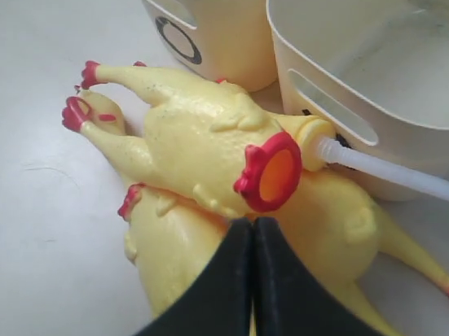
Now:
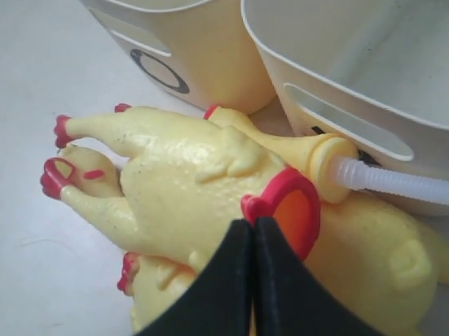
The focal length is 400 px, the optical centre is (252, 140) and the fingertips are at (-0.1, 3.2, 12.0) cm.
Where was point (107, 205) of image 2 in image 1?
[125, 141]
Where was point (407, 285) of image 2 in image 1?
[355, 239]
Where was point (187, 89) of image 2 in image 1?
[199, 60]
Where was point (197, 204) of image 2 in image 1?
[208, 147]
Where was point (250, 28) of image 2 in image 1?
[271, 19]
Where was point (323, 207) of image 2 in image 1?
[302, 171]
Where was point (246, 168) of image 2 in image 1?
[253, 124]
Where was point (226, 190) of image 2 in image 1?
[233, 139]
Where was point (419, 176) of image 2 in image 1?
[379, 159]
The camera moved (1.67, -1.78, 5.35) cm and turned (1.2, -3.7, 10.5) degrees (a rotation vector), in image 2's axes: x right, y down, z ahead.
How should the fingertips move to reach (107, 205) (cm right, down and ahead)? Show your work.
Same point in image 1: (125, 141)
Lens distortion: small
Without the rotation = (125, 141) rotated by (-1.2, 3.7, -10.5) degrees = (156, 170)
Shift in x = 156 - 107 = 49 px
Pixels from centre = 156 - 252 = -96 px
Depth = (focal length × move right - pixels from centre × move ahead) / shift = (400 × 1.67 - (-96) × 5.35) / 49 = (668 - (-513.6)) / 49 = 1181.6 / 49 = 24.1 cm
Right of the camera = (x - centre x) × depth / focal length = (107 - 252) × 24.1 / 400 = -8.7 cm
Down from the camera = (y - centre y) × depth / focal length = (205 - 140) × 24.1 / 400 = 3.9 cm
Offset = (right, down, depth) - fingertips = (-8.7, 3.9, 24.1) - (-0.1, 3.2, 12.0) = (-8.6, 0.7, 12.1) cm
Between the fingers? no
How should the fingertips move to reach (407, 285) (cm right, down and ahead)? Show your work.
Same point in image 1: (355, 239)
Lens distortion: small
Without the rotation = (355, 239) rotated by (-1.2, 3.7, -10.5) degrees = (401, 227)
Shift in y = 227 - 285 = -58 px
Pixels from centre = 227 - 140 = 87 px
Depth = (focal length × move down - pixels from centre × move ahead) / shift = (400 × (-1.78) - 87 × 5.35) / (-58) = (-712 - 465.45) / (-58) = -1177.45 / (-58) = 20.3 cm
Right of the camera ≈ 7.7 cm
Down from the camera ≈ 7.3 cm
Offset = (right, down, depth) - fingertips = (7.7, 7.3, 20.3) - (-0.1, 3.2, 12.0) = (7.8, 4.1, 8.3) cm
Between the fingers? no
